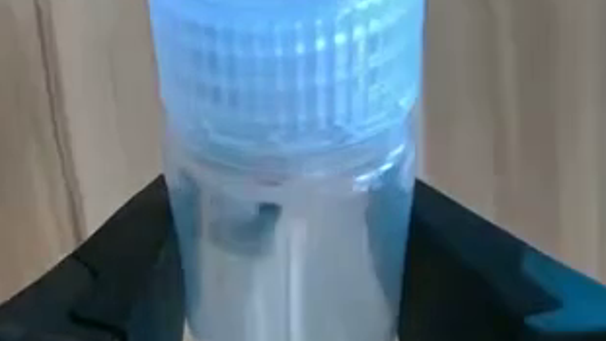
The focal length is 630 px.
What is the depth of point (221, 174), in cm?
8.2
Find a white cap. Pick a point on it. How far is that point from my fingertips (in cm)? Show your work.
Where the fingertips would meet: pixel (286, 198), depth ≈ 10.9 cm
White cap: pixel (287, 2), depth ≈ 7.6 cm
Forward = object depth − fingertip depth = 7.6 − 10.9 = -3.3 cm
Right of the fingertips ≈ -0.3 cm
Down from the fingertips ≈ -2.9 cm
Straight-line distance = √(forward² + right² + down²) = √((-3.3)² + (-0.3)² + (-2.9)²) = 4.4 cm
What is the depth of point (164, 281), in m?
0.077
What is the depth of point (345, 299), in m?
0.086
